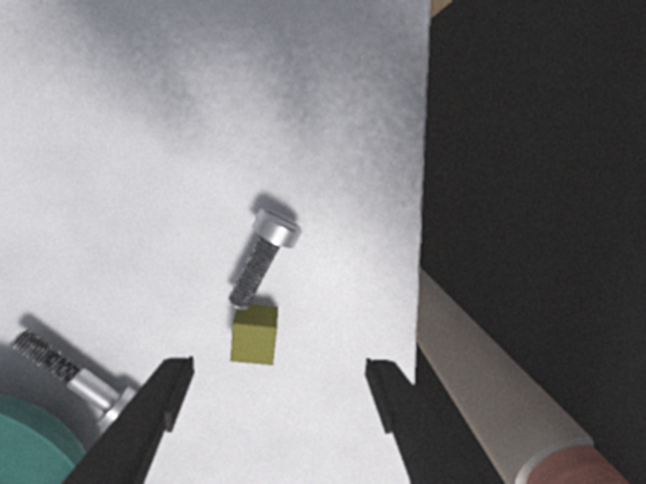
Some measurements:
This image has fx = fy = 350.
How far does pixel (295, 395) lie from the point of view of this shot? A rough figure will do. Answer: 27 centimeters
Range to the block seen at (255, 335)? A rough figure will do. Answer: 22 centimeters
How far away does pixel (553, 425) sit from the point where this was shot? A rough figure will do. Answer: 30 centimeters
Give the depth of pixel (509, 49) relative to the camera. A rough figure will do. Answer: 35 centimeters
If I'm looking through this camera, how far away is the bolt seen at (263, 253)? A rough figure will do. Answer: 21 centimeters
